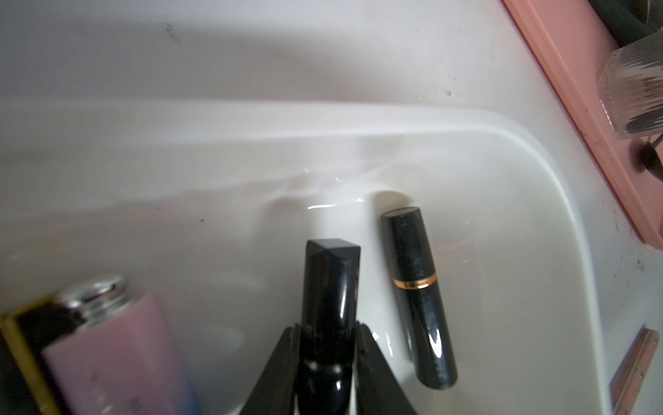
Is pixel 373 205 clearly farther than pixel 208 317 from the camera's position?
Yes

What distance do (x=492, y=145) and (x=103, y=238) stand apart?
0.423ft

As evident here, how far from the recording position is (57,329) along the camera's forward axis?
62 millimetres

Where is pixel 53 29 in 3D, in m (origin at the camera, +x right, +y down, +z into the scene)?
(-0.090, -0.053, 0.076)

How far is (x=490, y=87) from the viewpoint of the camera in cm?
15.9

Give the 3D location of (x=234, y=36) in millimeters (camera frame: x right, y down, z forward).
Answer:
(-39, -65, 97)

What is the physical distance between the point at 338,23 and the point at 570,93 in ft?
0.661

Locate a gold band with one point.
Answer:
[416, 283]

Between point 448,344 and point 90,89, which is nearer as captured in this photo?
point 90,89

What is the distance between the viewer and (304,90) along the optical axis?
4.23 inches

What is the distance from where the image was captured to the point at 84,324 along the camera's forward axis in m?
0.063

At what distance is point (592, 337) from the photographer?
6.8 cm

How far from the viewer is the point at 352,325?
7.5 cm

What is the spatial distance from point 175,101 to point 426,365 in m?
0.149

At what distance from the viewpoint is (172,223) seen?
0.085 m

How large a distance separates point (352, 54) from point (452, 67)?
72 millimetres

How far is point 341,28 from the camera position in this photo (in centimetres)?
11.7

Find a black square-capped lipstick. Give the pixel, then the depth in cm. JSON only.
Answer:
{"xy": [331, 280], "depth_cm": 7.2}

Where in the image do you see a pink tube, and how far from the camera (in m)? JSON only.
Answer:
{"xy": [118, 359], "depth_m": 0.063}

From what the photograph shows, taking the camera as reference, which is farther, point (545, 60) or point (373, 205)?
point (545, 60)
